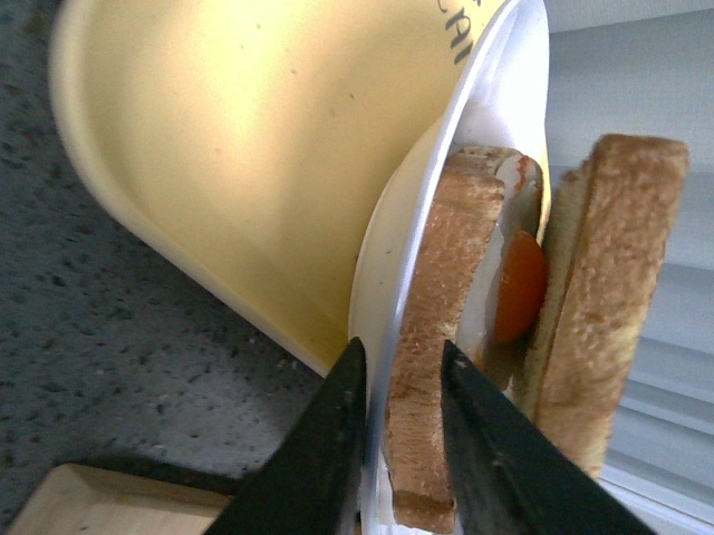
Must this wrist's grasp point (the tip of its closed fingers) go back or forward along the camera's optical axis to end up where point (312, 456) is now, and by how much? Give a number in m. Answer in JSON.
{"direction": "back", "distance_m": 0.036}

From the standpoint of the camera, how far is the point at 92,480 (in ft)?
0.297

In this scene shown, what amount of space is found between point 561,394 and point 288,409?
8.7 cm

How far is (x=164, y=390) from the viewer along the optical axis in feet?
0.357

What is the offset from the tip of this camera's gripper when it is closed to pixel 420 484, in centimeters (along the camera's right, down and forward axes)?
(0.6, 3.7, 1.5)

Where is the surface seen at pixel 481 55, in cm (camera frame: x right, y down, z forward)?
(2.9, -5.1, 10.4)

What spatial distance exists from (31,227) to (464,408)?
0.277 feet

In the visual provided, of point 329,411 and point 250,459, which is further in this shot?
point 250,459

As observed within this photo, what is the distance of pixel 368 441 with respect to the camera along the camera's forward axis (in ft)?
0.280

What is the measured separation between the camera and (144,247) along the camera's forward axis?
97mm

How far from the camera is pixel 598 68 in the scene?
27.6 centimetres

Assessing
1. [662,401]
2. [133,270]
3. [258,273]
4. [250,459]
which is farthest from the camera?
[662,401]

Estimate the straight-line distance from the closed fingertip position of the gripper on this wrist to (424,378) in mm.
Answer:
9

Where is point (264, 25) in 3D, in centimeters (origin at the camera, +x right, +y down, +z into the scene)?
(-2.3, -6.2, 10.9)

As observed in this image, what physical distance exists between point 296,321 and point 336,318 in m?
0.022

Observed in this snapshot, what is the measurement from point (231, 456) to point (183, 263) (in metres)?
0.067

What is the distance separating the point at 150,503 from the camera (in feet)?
0.328

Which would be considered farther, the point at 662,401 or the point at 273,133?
the point at 662,401

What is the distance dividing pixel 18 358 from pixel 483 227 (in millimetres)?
95

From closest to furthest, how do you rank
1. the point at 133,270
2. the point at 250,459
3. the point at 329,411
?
the point at 329,411
the point at 133,270
the point at 250,459

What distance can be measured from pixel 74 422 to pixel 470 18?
0.208 meters

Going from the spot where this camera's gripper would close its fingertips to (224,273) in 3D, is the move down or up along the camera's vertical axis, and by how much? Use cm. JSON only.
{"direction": "up", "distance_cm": 1.9}

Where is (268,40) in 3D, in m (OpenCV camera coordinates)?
(-0.022, -0.059, 0.111)

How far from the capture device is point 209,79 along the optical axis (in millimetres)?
98

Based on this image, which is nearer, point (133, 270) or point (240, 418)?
point (133, 270)

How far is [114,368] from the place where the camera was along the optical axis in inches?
3.82

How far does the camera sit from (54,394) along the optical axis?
8.7cm
